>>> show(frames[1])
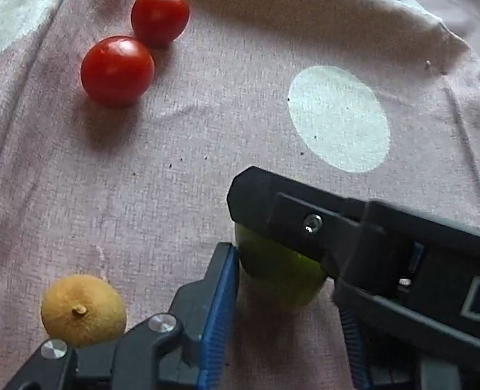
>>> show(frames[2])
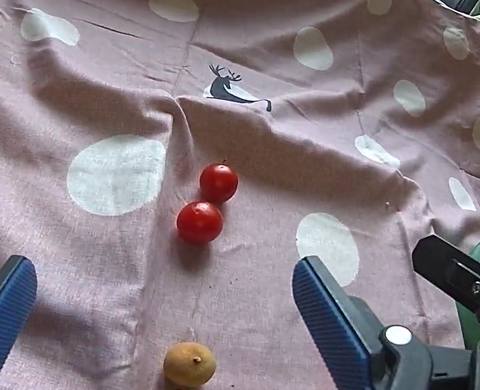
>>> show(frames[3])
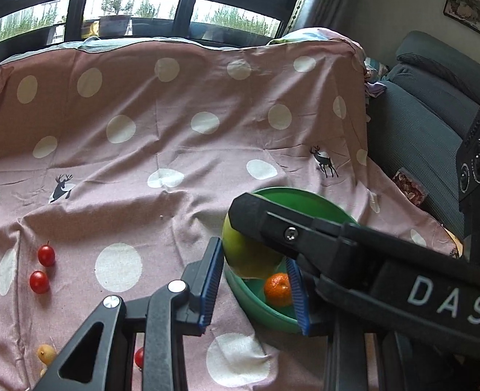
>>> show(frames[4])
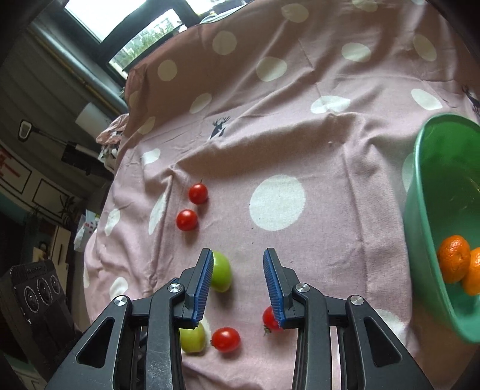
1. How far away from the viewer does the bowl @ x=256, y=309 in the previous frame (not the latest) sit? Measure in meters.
0.193 m
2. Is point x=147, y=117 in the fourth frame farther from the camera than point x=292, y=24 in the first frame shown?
yes
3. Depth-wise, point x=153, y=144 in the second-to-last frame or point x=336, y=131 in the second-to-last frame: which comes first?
point x=153, y=144 in the second-to-last frame
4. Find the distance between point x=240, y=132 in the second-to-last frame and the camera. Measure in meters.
0.525 m
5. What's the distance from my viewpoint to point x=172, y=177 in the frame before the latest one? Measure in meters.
0.378 m
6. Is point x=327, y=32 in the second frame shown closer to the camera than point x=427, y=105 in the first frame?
no
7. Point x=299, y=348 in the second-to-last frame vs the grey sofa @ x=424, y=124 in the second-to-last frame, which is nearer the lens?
point x=299, y=348 in the second-to-last frame
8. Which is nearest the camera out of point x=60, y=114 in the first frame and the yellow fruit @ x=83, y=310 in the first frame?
the yellow fruit @ x=83, y=310 in the first frame
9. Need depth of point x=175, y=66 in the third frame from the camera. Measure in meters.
0.475 m
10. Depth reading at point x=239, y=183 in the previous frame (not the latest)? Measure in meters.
0.414 m
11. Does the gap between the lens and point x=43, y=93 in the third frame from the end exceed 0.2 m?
yes
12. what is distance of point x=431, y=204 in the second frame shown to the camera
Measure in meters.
0.411 m
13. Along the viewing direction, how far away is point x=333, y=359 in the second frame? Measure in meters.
0.091 m
